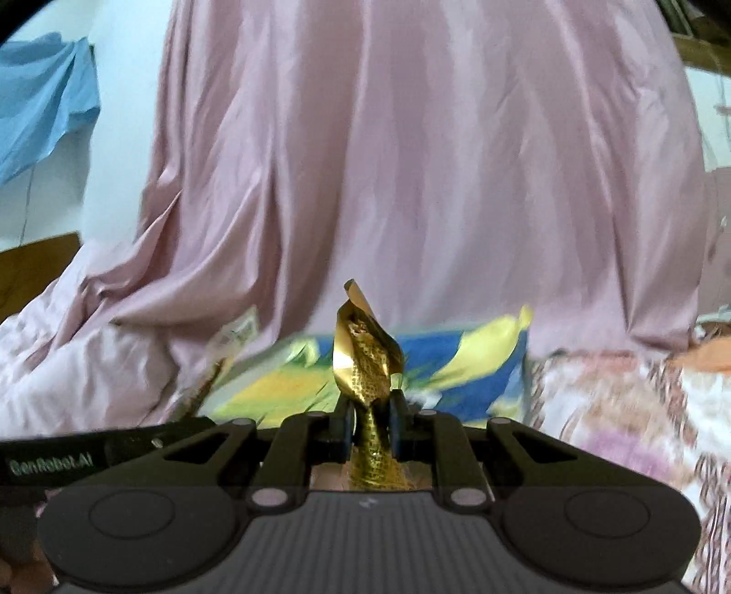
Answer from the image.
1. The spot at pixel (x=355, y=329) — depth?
about 14.2 cm
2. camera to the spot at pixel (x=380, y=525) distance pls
about 4.8 cm
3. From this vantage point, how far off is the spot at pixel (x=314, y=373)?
about 43.9 cm
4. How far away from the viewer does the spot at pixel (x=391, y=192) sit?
about 53.6 cm
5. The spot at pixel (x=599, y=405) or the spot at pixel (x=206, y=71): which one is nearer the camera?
the spot at pixel (x=599, y=405)
